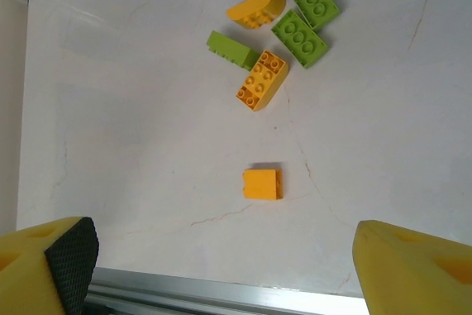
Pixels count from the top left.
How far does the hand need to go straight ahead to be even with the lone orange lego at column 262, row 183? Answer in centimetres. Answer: 20.7cm
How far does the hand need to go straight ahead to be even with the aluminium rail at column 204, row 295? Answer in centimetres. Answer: 18.3cm
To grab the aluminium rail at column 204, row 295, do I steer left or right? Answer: Left
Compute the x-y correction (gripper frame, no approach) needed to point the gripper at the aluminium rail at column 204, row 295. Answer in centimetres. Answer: 2.1cm left, then 29.6cm down
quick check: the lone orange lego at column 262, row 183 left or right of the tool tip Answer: Right
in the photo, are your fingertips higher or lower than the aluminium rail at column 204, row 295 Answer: Higher
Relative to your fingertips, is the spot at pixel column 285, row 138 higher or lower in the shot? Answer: Higher
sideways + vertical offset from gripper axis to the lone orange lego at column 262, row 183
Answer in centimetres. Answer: 4.2cm right, then 14.5cm down
